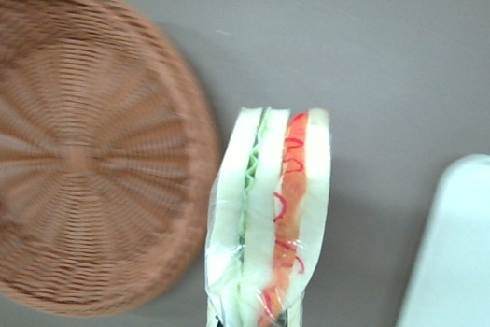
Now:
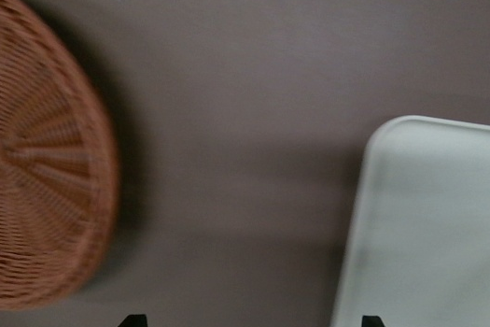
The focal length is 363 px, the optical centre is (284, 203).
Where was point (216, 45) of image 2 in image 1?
[314, 82]
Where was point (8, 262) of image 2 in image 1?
[72, 268]
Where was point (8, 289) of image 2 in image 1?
[75, 295]
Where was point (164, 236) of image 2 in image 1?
hidden
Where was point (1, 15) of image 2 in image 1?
[137, 38]
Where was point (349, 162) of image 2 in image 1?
[423, 195]
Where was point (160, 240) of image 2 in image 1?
hidden
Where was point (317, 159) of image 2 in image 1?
[394, 190]
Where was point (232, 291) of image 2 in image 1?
hidden
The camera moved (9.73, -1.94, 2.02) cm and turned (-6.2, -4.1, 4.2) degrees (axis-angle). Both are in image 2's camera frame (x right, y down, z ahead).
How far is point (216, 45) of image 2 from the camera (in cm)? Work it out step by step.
Same point in image 1: (314, 82)
Lens distortion: small
With the camera's turn undone = (314, 82) rotated by (6.2, 4.1, -4.2) degrees = (331, 32)
Parallax in x = 331 − 216 = 115 px
Pixels from centre = 331 − 284 = 47 px
Depth = (focal length × move right − pixels from centre × move ahead) ÷ parallax = (363 × 9.73 − 47 × 2.02) ÷ 115 = (3531.99 − 94.94) ÷ 115 = 3437.05 ÷ 115 = 29.9 cm
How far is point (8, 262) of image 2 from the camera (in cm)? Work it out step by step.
Same point in image 1: (72, 268)
Lens distortion: small
With the camera's turn undone = (72, 268) rotated by (6.2, 4.1, -4.2) degrees = (112, 240)
Parallax in x = 112 − 8 = 104 px
Pixels from centre = 112 − 284 = -172 px
Depth = (focal length × move right − pixels from centre × move ahead) ÷ parallax = (363 × 9.73 − (-172) × 2.02) ÷ 104 = (3531.99 − (-347.44)) ÷ 104 = 3879.43 ÷ 104 = 37.3 cm
